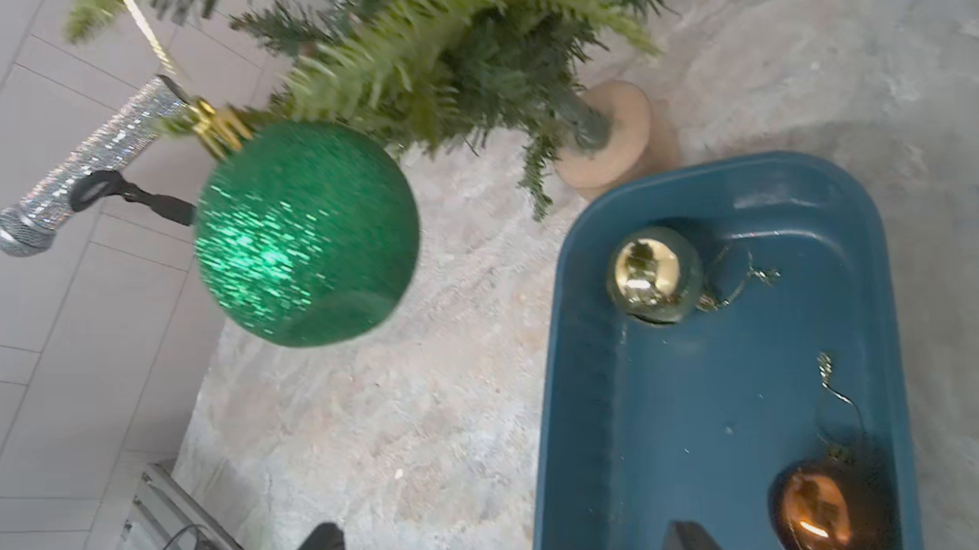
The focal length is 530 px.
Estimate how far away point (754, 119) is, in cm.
35.0
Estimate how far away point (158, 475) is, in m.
0.726
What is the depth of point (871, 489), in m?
0.236
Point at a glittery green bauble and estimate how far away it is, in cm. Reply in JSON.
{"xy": [306, 202], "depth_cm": 12.4}
